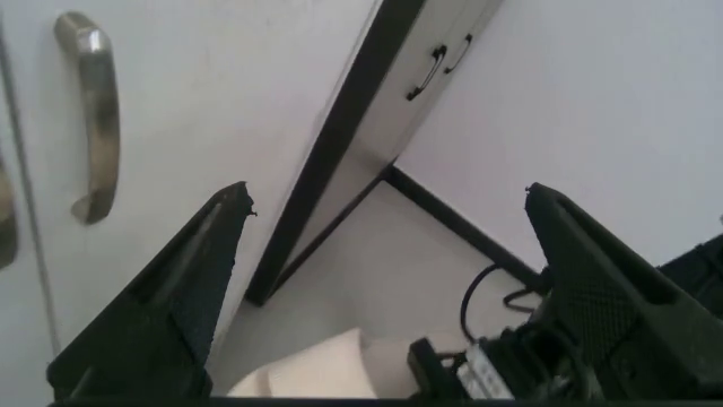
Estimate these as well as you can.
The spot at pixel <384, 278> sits 1.022 m from the camera.
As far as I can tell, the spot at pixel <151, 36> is 0.143 m from the camera.
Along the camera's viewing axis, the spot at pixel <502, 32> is 0.999 m out.
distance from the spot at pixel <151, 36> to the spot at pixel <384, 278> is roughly 0.931 m
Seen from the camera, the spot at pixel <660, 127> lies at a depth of 0.915 m.
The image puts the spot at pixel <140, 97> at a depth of 0.149 m.
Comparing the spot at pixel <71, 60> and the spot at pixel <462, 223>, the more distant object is the spot at pixel <462, 223>.
